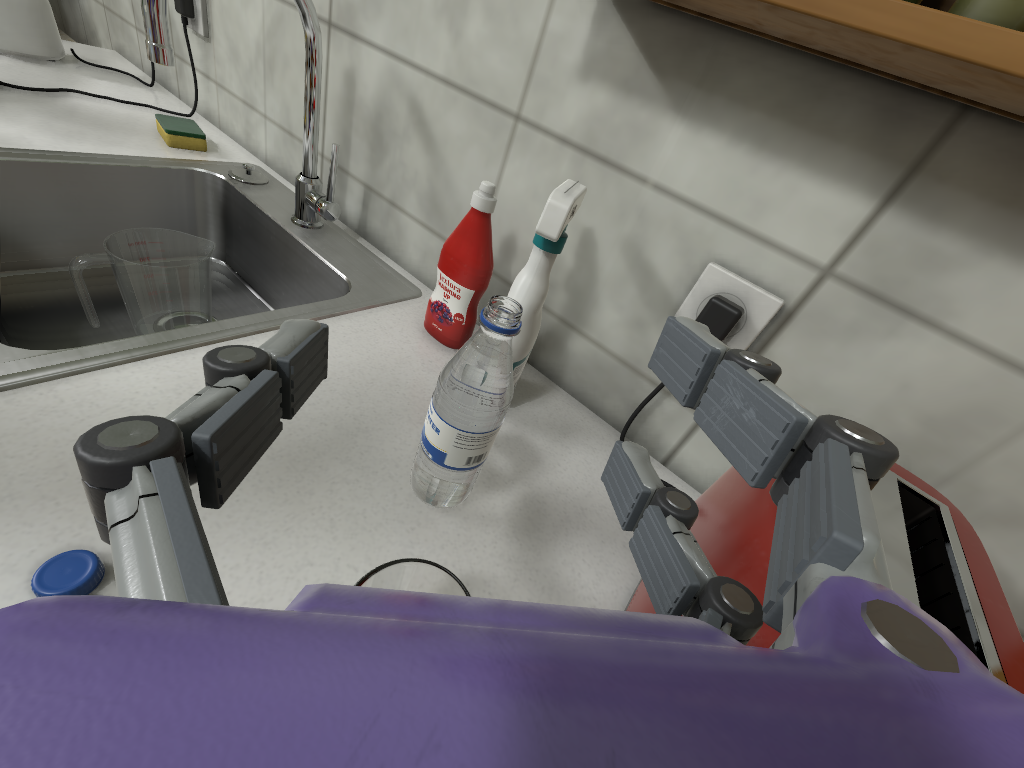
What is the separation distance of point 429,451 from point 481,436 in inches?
2.07

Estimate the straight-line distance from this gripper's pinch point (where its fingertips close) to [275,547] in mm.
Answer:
283

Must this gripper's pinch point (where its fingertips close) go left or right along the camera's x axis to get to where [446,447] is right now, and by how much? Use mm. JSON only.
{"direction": "left", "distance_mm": 46}

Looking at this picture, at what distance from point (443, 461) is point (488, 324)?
5.19 inches

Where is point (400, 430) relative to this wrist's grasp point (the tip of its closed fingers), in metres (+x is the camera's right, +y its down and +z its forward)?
(-0.115, 0.050, 0.313)

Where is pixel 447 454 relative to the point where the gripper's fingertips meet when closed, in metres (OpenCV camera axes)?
(-0.046, 0.058, 0.205)

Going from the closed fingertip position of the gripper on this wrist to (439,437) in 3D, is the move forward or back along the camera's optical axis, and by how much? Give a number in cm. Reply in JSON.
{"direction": "forward", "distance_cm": 19.9}

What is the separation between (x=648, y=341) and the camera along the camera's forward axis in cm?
52.4

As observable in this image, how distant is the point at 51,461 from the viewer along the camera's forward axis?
0.321 metres

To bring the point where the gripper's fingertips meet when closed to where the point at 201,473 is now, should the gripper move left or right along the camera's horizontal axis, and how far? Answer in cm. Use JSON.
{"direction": "left", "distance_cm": 5.6}

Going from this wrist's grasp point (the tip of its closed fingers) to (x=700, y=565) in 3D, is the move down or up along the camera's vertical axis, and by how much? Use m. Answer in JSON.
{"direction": "down", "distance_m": 0.050}

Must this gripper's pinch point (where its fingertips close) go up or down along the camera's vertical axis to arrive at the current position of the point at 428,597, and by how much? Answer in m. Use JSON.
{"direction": "down", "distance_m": 0.019}

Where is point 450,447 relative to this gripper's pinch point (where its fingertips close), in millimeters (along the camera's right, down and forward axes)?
(-43, 51, 199)

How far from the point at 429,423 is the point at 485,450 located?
0.175 feet

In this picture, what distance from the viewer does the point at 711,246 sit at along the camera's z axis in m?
0.448

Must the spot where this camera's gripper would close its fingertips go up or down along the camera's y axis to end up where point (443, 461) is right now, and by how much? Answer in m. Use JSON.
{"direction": "down", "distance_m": 0.065}

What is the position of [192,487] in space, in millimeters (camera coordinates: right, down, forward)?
(-261, 85, 341)

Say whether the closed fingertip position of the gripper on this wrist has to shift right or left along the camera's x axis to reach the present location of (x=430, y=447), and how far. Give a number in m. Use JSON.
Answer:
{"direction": "left", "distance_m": 0.062}

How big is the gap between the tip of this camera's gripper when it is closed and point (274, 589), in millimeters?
273

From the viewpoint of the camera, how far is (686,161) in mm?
437
